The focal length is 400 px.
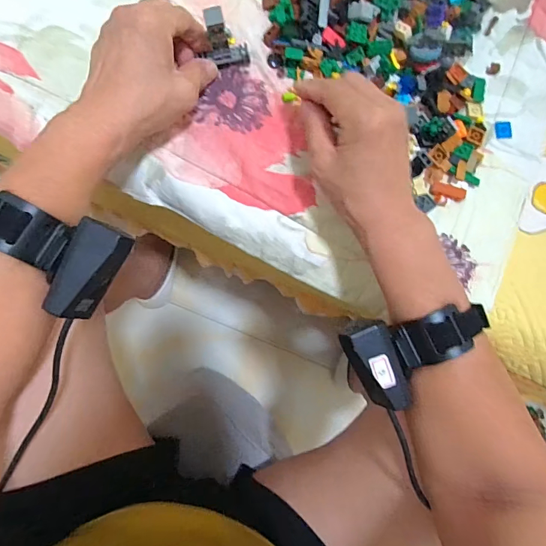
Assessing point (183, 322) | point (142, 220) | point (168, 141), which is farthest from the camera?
point (183, 322)

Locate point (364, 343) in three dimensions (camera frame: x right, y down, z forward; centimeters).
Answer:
(6.7, 5.2, 29.0)

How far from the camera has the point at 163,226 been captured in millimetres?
527

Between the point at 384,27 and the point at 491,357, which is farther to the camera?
the point at 384,27

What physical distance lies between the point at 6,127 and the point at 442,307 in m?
0.394

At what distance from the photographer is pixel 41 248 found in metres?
0.269

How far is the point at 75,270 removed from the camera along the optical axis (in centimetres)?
26.8

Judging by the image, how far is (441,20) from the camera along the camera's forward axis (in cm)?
36.3

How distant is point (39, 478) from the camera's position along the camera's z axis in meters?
0.339

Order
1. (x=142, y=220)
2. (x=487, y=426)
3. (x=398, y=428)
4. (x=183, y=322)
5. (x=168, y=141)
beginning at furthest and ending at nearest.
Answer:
1. (x=183, y=322)
2. (x=142, y=220)
3. (x=168, y=141)
4. (x=398, y=428)
5. (x=487, y=426)

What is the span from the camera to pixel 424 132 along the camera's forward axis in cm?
36.1

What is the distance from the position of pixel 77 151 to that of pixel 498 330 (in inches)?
15.66

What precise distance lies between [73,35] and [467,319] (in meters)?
0.404

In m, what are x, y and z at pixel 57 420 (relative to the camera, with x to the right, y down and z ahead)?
(-0.185, 0.127, 0.344)

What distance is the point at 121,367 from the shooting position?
2.455 feet

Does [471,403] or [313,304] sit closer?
[471,403]

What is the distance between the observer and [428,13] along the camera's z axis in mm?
367

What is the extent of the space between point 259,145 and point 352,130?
0.352 feet

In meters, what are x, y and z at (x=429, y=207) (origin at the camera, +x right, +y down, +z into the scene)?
(0.146, -0.061, 0.366)

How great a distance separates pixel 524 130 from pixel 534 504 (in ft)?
1.068

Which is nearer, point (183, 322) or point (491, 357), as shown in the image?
point (491, 357)

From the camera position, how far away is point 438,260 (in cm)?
29.8

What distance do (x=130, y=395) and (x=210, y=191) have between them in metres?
0.539
